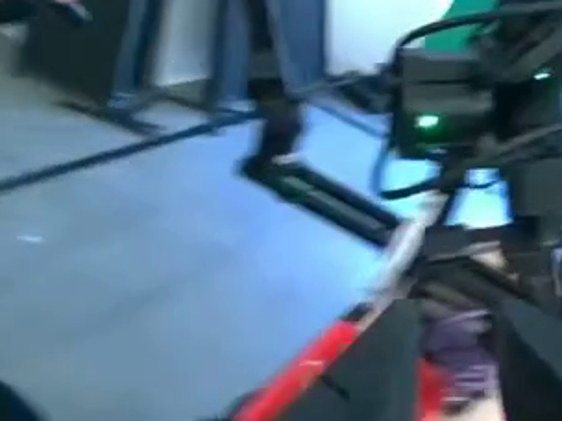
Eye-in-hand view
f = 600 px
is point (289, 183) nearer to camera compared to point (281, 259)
yep
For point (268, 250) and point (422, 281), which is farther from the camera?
point (268, 250)
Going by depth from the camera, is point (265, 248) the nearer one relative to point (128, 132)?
yep
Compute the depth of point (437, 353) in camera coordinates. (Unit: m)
about 0.55 metres
